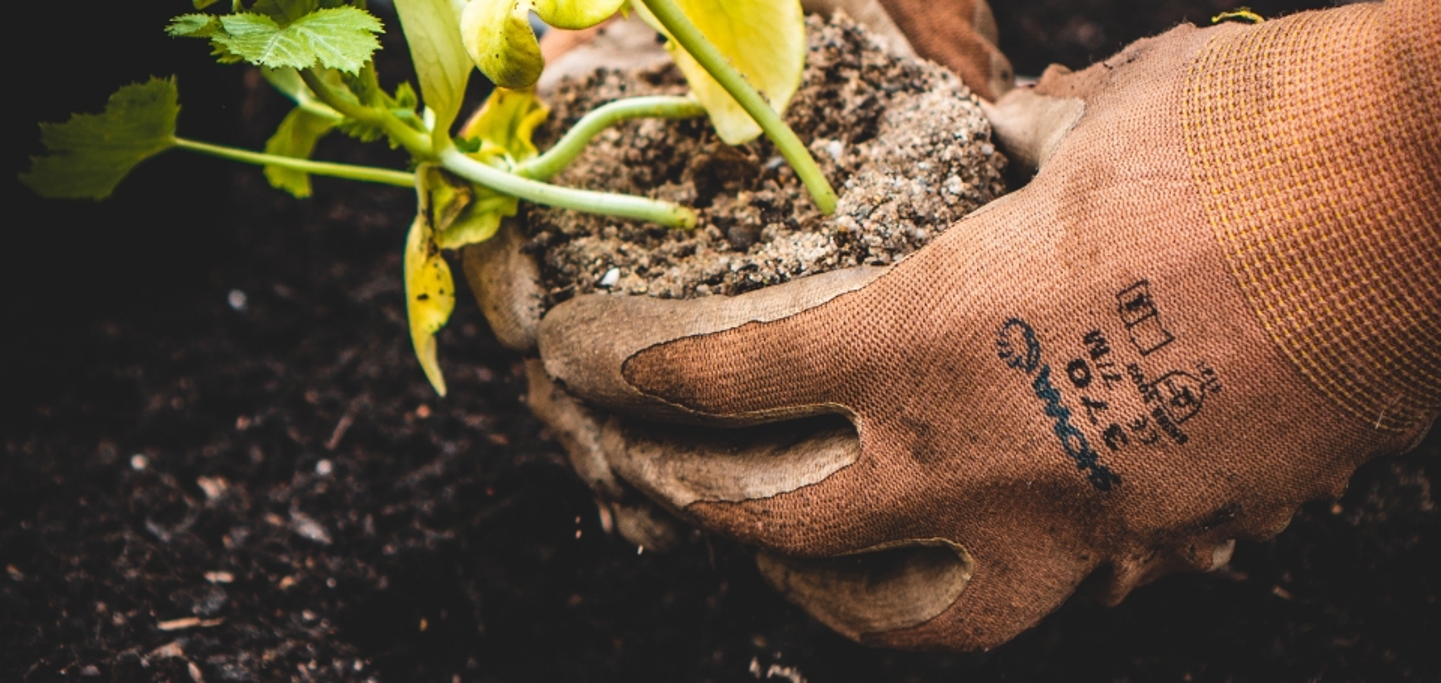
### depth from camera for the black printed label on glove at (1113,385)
21 centimetres

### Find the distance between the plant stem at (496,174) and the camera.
26 centimetres

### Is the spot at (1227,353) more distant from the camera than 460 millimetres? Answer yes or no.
No

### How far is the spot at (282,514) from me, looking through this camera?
33 centimetres

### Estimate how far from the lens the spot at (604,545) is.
32 centimetres

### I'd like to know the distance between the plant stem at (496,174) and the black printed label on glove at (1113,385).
16 centimetres

